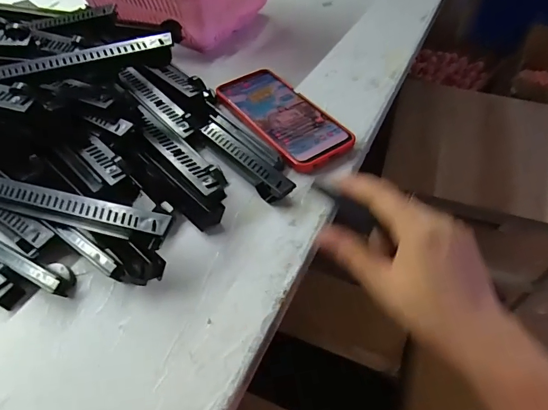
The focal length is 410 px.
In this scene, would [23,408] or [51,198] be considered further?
[51,198]

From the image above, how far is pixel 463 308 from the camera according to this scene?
262mm

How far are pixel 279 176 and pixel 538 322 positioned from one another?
1.159 m

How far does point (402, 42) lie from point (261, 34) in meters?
0.194

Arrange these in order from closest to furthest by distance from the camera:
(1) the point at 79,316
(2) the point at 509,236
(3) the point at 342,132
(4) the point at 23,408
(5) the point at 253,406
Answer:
1. (4) the point at 23,408
2. (1) the point at 79,316
3. (3) the point at 342,132
4. (5) the point at 253,406
5. (2) the point at 509,236

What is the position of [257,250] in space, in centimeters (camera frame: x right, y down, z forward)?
(-1.4, 3.9, 35.3)

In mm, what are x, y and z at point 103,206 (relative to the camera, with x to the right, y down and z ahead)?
(-134, 1, 325)

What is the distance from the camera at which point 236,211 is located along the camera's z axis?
37.7 cm

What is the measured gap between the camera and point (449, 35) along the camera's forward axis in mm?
1362

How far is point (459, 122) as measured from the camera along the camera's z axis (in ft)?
3.015

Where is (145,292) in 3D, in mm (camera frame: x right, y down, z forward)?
(-101, 68, 323)

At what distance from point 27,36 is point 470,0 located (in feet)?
4.458

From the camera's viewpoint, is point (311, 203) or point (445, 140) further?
point (445, 140)

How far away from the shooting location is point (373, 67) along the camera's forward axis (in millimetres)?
524

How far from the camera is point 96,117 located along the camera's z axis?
1.276 ft

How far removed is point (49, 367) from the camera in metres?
0.289

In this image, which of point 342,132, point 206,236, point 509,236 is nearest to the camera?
point 206,236

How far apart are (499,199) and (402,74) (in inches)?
16.99

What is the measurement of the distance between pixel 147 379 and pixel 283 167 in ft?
0.745

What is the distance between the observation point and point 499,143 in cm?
88.8

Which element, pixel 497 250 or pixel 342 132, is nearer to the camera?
pixel 342 132

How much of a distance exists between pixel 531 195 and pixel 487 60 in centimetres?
70.0

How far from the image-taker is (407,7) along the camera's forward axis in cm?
62.7
